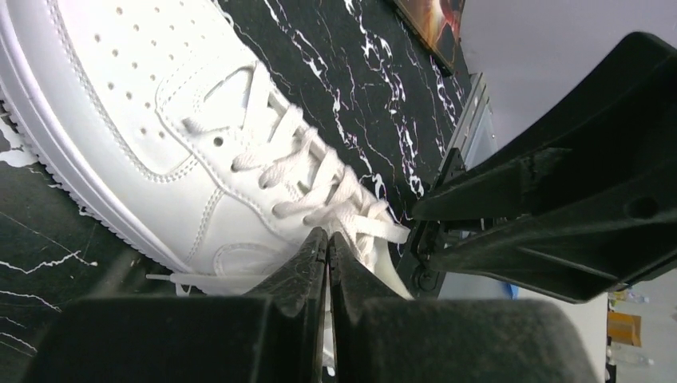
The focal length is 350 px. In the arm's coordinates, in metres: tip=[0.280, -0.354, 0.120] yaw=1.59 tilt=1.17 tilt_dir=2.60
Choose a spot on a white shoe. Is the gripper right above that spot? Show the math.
White shoe: pixel (170, 137)
Where the gripper would land: (199, 225)
Error right in the image ≈ -0.048 m
Error up in the image ≈ 0.041 m
Image right, in the arm's axes = (cos(yaw), sin(yaw)) = (cos(1.59), sin(1.59)) = (-0.019, 1.000)
Image up, in the arm's axes = (-sin(yaw), cos(yaw)) = (-1.000, -0.019)
Move = error right × image right + error up × image up = -0.048 × (-0.019, 1.000) + 0.041 × (-1.000, -0.019) = (-0.040, -0.049) m
New position = tip + move = (0.280, -0.354) + (-0.040, -0.049) = (0.240, -0.403) m
Distance to move = √((-0.040)² + (-0.049)²) = 0.063 m
Lined up (within 0.02 m)? 0.063 ≥ 0.02, so no
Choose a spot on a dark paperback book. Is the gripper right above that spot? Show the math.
Dark paperback book: pixel (431, 16)
Where the gripper would land: (199, 225)
Error right in the image ≈ 0.310 m
Error up in the image ≈ 0.257 m
Image right, in the arm's axes = (cos(yaw), sin(yaw)) = (cos(1.59), sin(1.59)) = (-0.019, 1.000)
Image up, in the arm's axes = (-sin(yaw), cos(yaw)) = (-1.000, -0.019)
Move = error right × image right + error up × image up = 0.310 × (-0.019, 1.000) + 0.257 × (-1.000, -0.019) = (-0.263, 0.305) m
New position = tip + move = (0.280, -0.354) + (-0.263, 0.305) = (0.017, -0.049) m
Distance to move = √((-0.263)² + 0.305²) = 0.403 m
Lined up (within 0.02 m)? 0.403 ≥ 0.02, so no
